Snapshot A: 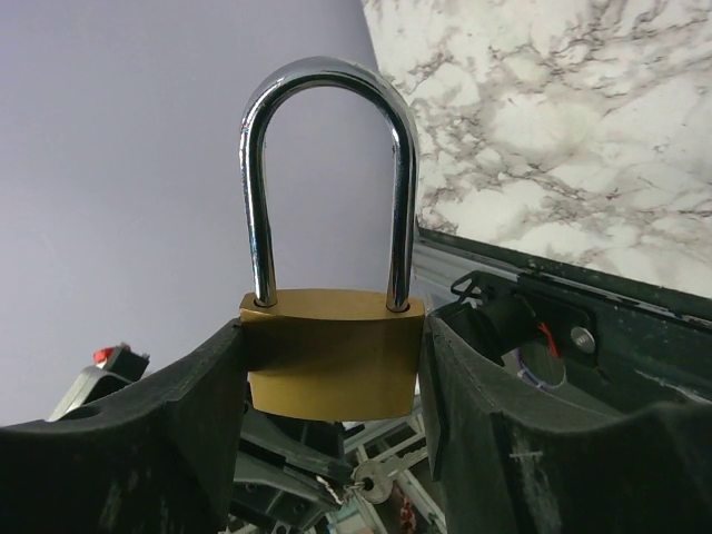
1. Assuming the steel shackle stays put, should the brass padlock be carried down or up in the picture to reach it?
up
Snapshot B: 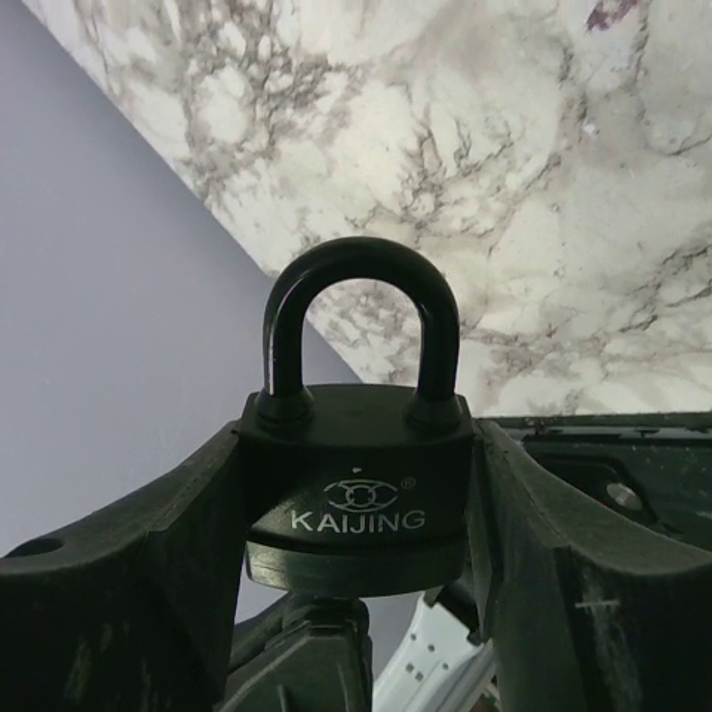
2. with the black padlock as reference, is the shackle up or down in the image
up
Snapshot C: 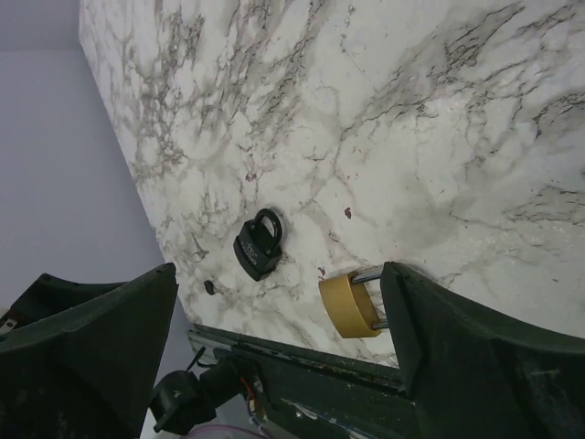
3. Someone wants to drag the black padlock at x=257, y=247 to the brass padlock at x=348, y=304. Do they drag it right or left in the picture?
right
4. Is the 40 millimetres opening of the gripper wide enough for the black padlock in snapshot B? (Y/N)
N
